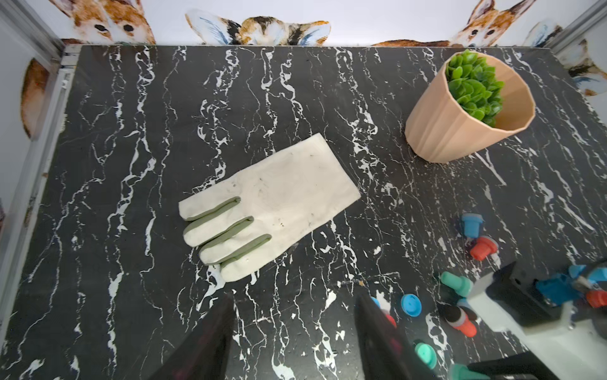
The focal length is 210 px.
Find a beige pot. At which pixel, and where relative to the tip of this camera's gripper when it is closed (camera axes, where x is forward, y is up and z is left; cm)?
(453, 131), offset (20.9, 12.3, -22.4)

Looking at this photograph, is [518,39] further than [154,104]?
Yes

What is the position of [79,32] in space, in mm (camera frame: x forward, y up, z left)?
(399, 271, 410)

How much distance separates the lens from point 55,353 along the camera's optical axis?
24.2 cm

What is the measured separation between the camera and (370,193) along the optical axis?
1.174 feet

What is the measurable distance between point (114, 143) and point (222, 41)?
0.944 ft

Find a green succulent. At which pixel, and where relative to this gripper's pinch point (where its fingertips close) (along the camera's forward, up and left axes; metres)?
(472, 88), offset (0.196, 0.176, -0.242)

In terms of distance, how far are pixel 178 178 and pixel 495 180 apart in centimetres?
56.0

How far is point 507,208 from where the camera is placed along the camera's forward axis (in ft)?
1.246

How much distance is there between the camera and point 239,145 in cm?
36.0

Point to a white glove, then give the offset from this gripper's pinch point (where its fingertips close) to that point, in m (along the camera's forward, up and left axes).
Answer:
[279, 193], offset (0.234, 0.039, 0.026)

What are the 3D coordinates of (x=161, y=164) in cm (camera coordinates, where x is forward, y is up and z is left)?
(33.3, 3.1, 21.3)

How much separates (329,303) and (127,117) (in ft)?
1.386

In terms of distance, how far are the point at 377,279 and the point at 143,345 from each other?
1.019 ft

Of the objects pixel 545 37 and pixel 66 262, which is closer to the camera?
pixel 66 262

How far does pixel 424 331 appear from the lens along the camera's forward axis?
0.295 metres

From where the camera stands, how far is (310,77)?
1.418 ft

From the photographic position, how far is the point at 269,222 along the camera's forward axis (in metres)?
0.312

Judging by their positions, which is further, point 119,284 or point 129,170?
point 129,170

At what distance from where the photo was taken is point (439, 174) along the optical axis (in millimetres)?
388
